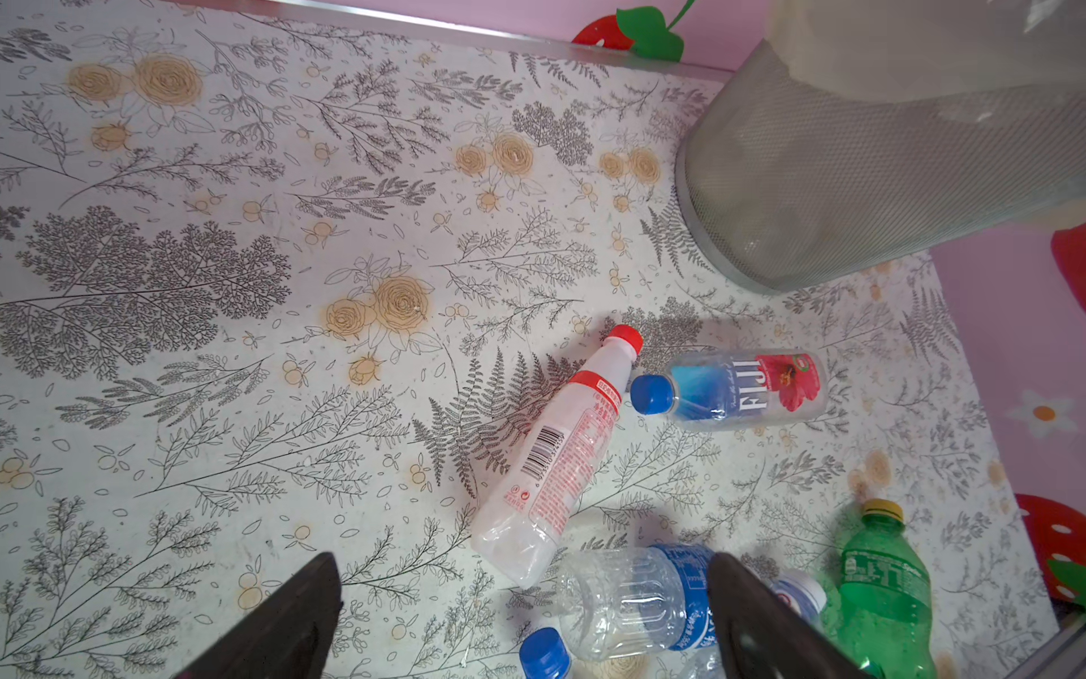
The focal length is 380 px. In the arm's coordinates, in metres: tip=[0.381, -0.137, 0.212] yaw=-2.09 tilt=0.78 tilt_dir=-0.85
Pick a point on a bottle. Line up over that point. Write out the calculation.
Bottle: pixel (518, 527)
Going straight down, the gripper lands at: (448, 496)
Gap right in the picture ~ 0.037 m
Gap up in the picture ~ -0.014 m
Picture right, in the arm's axes = (cos(yaw), sin(yaw)) = (cos(-2.09), sin(-2.09)) = (-0.496, -0.868)
Picture up, in the arm's axes = (-sin(yaw), cos(yaw)) = (0.868, -0.496)
Move = gap right * picture right + gap up * picture up = 0.037 * (-0.496, -0.868) + (-0.014) * (0.868, -0.496) = (-0.031, -0.025) m
Target = tip + move = (0.381, -0.137) + (-0.031, -0.025) = (0.350, -0.162) m
Length of the move = sqrt((-0.031)**2 + (-0.025)**2) = 0.040 m
Already lined up (within 0.02 m)? 0.040 >= 0.02, so no
